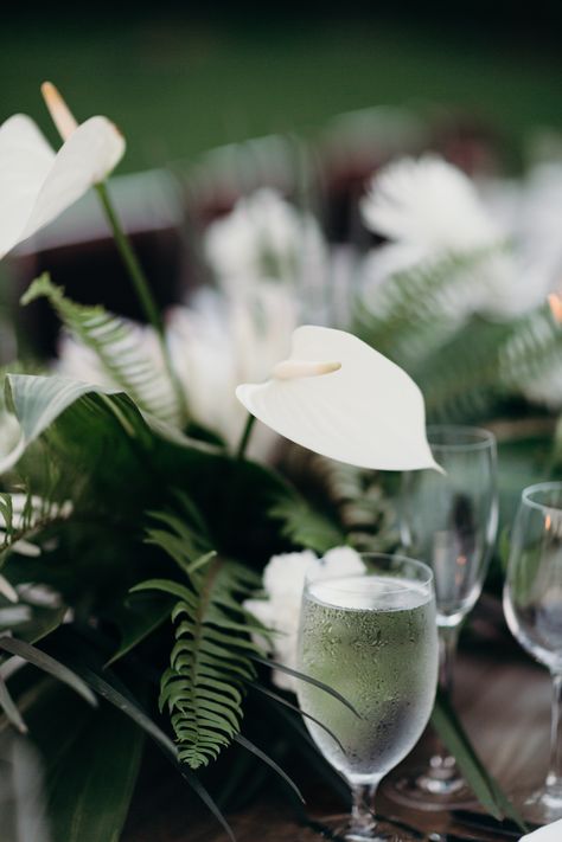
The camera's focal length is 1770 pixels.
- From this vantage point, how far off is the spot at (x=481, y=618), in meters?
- Approximately 1.098 m.
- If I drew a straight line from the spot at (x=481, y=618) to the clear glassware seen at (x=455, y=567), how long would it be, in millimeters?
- Approximately 130 mm.
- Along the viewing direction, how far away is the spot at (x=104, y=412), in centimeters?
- Its depth is about 91.3 cm.
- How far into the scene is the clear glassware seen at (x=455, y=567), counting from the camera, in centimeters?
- The clear glassware seen at (x=455, y=567) sits about 97.8 cm away.
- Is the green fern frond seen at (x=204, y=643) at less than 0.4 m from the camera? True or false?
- false
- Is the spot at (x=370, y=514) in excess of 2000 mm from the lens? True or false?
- false
